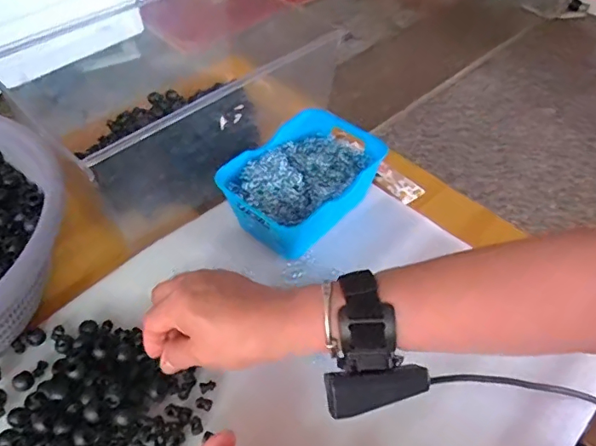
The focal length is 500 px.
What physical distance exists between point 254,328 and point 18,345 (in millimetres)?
222

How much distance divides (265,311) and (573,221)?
3.545ft

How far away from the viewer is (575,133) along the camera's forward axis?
138.3cm

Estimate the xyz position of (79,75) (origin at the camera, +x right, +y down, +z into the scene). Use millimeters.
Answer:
(-646, -437, 1487)

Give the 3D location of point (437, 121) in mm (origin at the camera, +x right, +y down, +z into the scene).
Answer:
(397, -290, 1433)

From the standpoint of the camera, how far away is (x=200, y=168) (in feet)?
1.824

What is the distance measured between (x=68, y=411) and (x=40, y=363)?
6.4cm

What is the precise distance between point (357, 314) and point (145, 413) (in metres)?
0.181

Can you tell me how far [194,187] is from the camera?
0.547 metres

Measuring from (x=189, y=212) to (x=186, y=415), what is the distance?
0.225 meters

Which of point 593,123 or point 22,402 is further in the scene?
point 593,123

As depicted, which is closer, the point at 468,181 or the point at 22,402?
the point at 22,402

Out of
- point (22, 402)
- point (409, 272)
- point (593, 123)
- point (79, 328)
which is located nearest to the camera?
point (409, 272)

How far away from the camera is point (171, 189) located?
540mm

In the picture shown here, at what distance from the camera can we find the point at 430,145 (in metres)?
1.358

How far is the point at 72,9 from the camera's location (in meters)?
1.545

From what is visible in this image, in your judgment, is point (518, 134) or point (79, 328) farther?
point (518, 134)

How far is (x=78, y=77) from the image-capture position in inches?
58.48

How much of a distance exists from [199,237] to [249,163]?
0.087 metres

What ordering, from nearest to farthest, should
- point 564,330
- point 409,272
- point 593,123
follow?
1. point 564,330
2. point 409,272
3. point 593,123

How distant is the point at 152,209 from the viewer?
0.530 m

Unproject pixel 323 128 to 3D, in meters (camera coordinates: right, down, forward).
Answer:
(0.027, -0.100, 0.528)

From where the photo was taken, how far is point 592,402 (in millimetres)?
389
